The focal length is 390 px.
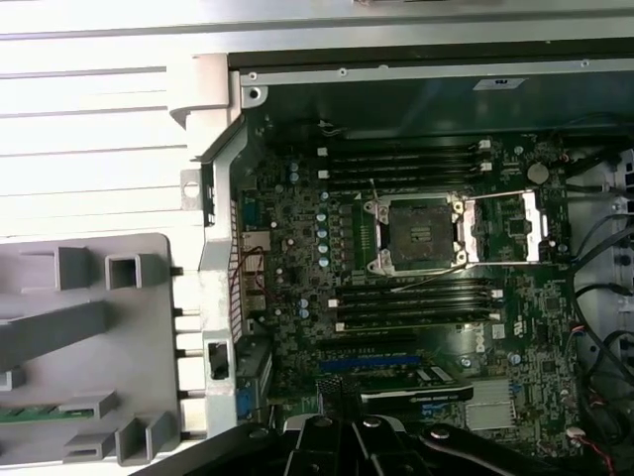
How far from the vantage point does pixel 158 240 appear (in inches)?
14.82

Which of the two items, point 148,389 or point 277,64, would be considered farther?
point 148,389

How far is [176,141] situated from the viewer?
15.13 inches

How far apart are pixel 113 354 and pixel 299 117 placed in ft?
0.918

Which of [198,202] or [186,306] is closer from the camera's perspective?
[198,202]

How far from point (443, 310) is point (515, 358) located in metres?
0.079

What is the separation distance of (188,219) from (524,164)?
32.5 cm

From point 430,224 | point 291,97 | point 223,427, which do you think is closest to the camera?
point 223,427

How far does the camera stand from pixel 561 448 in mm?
364

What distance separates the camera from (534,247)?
319 millimetres

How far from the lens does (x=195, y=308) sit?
0.380 metres

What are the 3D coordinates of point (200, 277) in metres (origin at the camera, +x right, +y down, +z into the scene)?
(-0.061, 0.019, 0.211)

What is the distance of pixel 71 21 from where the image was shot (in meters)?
0.385

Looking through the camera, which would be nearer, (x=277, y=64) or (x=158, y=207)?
(x=277, y=64)

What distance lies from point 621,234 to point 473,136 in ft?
0.476

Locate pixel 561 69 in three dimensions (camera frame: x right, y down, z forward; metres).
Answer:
(0.138, -0.097, 0.219)

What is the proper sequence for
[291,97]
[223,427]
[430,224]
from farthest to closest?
1. [430,224]
2. [291,97]
3. [223,427]

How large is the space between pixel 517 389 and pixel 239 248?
0.936 feet

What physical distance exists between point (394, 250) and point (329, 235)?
6.1 centimetres

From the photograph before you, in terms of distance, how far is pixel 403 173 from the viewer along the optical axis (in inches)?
14.33

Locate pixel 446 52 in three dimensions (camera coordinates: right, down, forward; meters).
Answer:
(0.073, -0.105, 0.216)

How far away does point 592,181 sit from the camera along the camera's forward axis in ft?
1.268

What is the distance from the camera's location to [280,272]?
0.350m
